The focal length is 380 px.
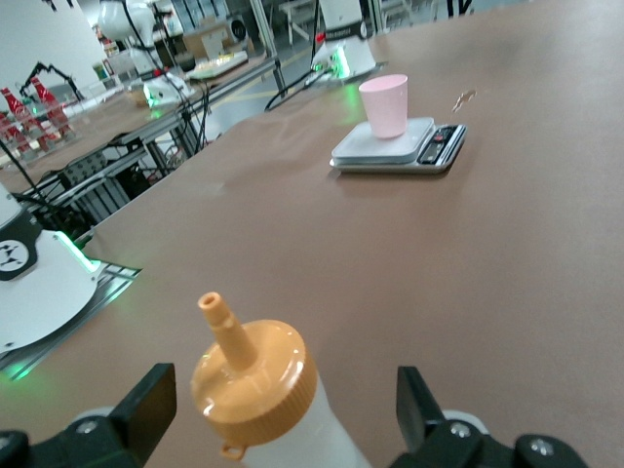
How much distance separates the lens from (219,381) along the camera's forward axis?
0.507 feet

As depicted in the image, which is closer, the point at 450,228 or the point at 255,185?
the point at 450,228

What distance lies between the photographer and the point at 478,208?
0.470 m

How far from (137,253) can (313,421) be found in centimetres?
52.9

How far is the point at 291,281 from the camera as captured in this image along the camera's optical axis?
0.452 m

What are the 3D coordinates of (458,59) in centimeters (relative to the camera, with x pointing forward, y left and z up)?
(102.1, -39.3, 47.9)

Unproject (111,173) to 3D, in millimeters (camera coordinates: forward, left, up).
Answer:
(1437, 777, 240)

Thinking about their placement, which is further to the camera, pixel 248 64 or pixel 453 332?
pixel 248 64

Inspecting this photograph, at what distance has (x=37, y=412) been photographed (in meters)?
0.390

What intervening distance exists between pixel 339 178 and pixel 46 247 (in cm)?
43.6

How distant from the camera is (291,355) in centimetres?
15.8

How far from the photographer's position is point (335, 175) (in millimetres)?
647

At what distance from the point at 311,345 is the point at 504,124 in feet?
1.709

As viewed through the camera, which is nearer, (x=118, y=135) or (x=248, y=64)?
(x=118, y=135)

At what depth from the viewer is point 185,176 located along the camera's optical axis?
0.842 metres

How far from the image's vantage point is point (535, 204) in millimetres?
447

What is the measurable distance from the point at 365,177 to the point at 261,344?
483 mm

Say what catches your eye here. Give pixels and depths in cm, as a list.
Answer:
- orange nozzle cap (255, 391): 14.7 cm
- cup (385, 106): 58.3 cm
